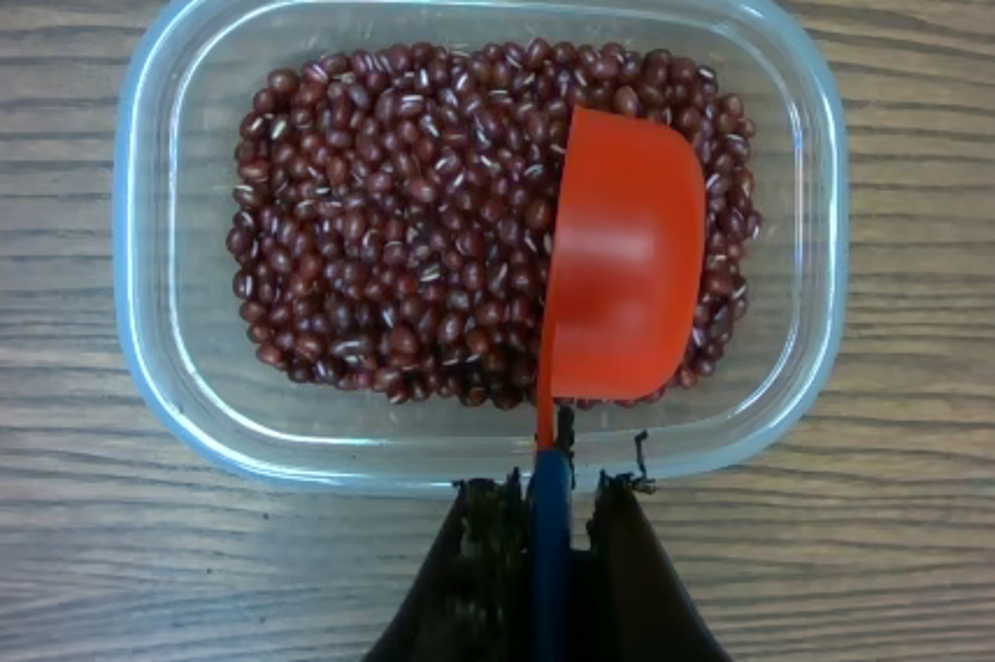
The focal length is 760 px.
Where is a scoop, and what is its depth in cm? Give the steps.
Location: (633, 205)
Endpoints: (608, 399), (644, 120)
Size in the image = sqrt((644 - 608)**2 + (399 - 120)**2) = 281 px
Actual size ~ 5.4 cm
Distance = focal length * actual size / size in the image = 760 * 5.4 / 281 = 14.6 cm
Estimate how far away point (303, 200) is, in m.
0.188
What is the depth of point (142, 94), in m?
0.149
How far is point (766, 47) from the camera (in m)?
0.175
